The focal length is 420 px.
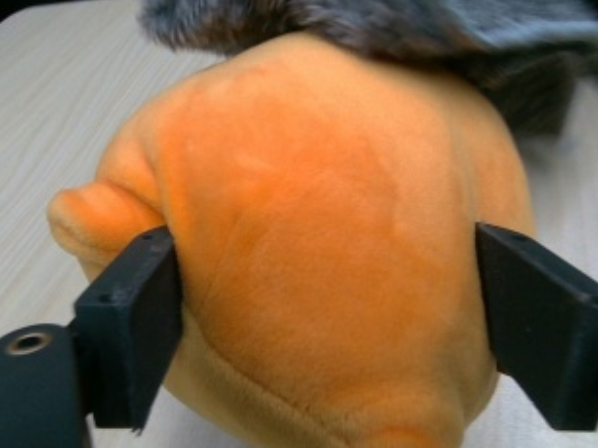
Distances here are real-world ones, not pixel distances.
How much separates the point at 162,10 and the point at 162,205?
0.07 meters

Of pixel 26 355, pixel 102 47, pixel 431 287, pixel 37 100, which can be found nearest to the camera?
pixel 26 355

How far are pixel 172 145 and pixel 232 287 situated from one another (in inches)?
1.26

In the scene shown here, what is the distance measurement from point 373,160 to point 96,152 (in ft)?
0.84

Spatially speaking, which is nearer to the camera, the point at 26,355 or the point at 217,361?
the point at 26,355

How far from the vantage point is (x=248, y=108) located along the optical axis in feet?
0.27

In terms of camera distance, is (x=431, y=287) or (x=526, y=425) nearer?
(x=431, y=287)

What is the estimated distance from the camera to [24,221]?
9.84 inches

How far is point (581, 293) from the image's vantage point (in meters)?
0.07

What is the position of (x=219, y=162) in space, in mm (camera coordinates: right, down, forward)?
(-16, -12, 82)

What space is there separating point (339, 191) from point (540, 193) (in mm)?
156

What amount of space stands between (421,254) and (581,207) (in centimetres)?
14.8

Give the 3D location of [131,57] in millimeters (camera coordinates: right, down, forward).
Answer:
(-146, -145, 362)

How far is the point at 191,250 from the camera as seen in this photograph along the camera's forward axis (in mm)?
83

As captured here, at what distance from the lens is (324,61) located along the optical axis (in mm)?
90

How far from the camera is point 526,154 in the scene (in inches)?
8.31

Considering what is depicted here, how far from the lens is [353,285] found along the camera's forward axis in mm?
76

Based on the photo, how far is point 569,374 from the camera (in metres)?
0.07

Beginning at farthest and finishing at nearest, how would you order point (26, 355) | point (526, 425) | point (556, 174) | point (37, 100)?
point (37, 100) > point (556, 174) > point (526, 425) > point (26, 355)

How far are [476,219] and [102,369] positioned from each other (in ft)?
0.25

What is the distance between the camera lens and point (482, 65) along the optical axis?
11.5cm

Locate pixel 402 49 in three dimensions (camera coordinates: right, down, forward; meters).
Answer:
(0.024, -0.040, 0.097)

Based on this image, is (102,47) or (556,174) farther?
(102,47)
